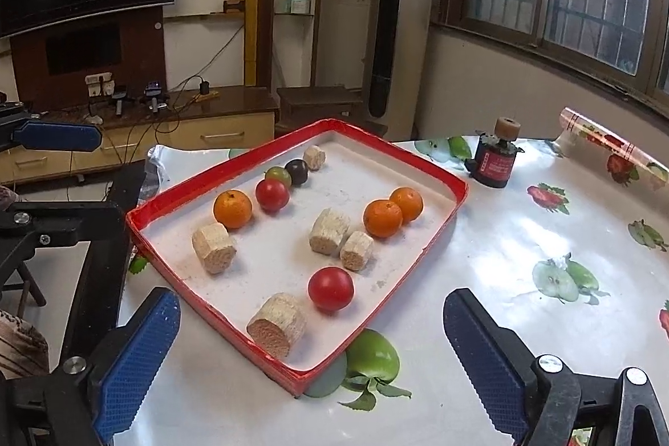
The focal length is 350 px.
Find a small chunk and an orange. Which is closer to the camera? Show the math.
Small chunk: at (213, 244), depth ≈ 25.7 cm
Orange: at (381, 215), depth ≈ 31.4 cm
Compare the depths: 25.7 < 31.4
Closer: small chunk
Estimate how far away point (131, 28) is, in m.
1.730
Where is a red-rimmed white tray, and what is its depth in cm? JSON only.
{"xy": [365, 167], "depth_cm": 42.7}
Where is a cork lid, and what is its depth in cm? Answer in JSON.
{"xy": [507, 128], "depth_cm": 39.5}
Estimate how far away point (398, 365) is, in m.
0.217
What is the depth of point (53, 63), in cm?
164.8
